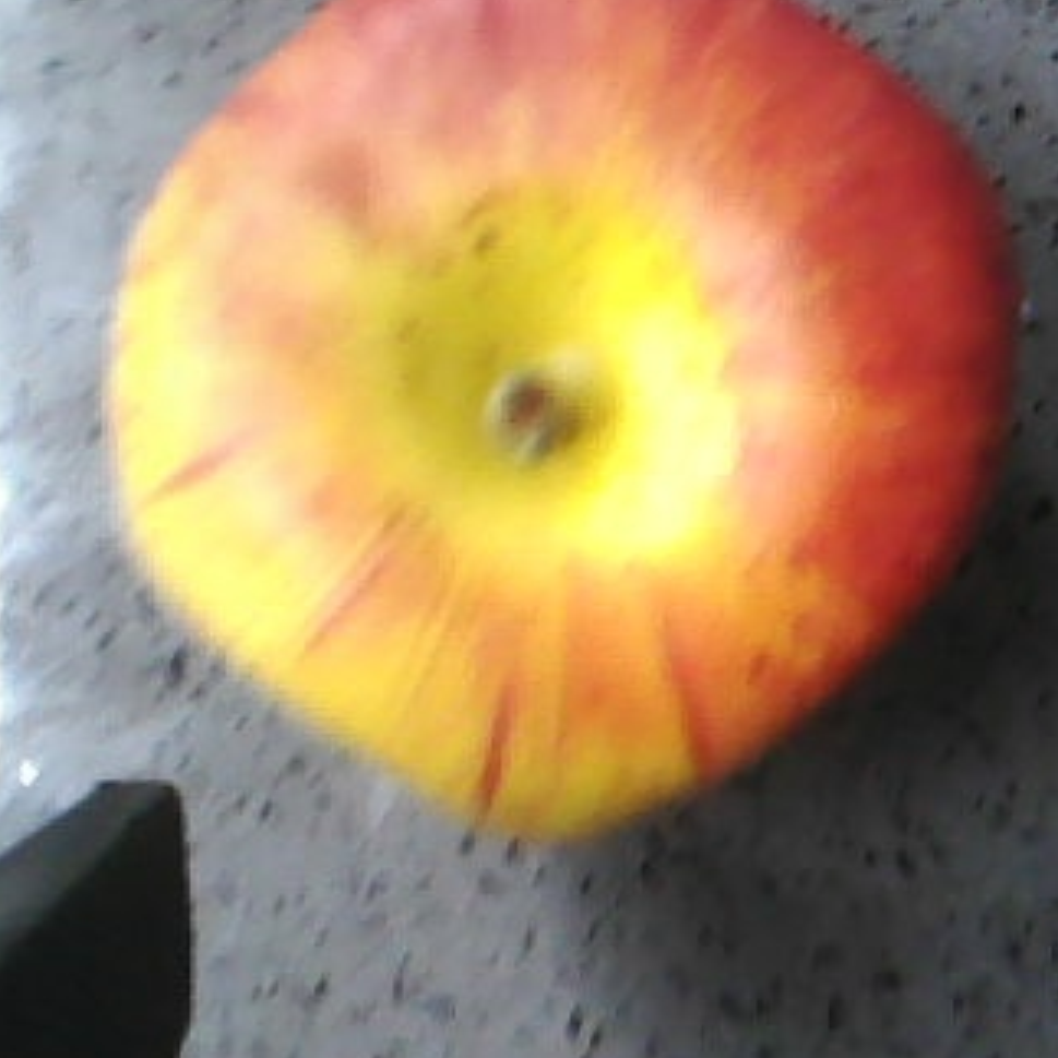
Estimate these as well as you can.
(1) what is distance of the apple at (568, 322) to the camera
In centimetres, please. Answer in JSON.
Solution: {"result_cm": 12.3}
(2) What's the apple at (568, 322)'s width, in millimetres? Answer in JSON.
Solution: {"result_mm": 65}
